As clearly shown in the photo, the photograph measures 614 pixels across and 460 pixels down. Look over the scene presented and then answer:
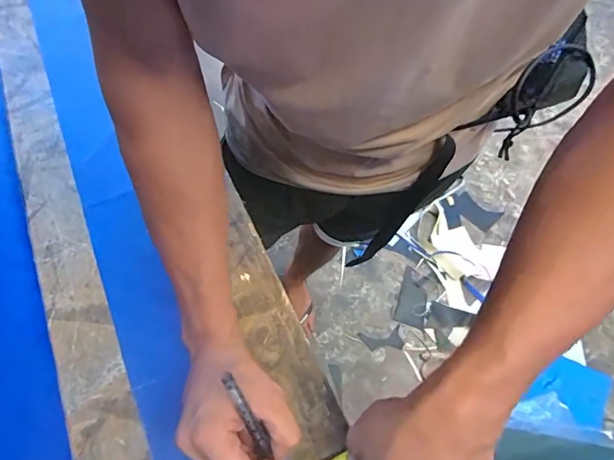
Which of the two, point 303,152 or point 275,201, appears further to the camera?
point 275,201

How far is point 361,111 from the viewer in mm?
319

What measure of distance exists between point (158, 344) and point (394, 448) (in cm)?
23.8

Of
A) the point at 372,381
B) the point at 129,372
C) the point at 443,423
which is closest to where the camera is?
the point at 443,423

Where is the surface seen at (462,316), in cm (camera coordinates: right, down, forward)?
(46.6, 26.8, 134.5)

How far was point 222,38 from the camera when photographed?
0.276m

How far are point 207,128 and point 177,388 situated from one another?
24.6 centimetres

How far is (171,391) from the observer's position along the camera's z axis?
378 mm

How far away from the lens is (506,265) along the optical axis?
0.297 m

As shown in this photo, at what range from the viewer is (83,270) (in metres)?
0.417

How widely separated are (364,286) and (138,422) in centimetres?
104.4

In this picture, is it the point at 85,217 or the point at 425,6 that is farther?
the point at 85,217

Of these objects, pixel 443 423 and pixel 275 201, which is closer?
pixel 443 423

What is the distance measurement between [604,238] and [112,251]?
0.418 metres

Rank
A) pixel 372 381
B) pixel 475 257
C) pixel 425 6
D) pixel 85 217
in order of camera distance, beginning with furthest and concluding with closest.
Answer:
pixel 475 257 → pixel 372 381 → pixel 85 217 → pixel 425 6

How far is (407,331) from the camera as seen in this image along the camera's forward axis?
129.6 cm

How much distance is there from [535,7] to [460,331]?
1217 millimetres

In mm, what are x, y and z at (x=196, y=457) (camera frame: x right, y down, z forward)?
(-83, 168, 293)

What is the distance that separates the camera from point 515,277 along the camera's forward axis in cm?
28.0

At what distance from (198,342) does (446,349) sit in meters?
1.074

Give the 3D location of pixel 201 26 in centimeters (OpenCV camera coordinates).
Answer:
(-7.3, -13.8, 26.9)

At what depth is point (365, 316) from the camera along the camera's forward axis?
1313 millimetres

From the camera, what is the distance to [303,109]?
0.345 meters
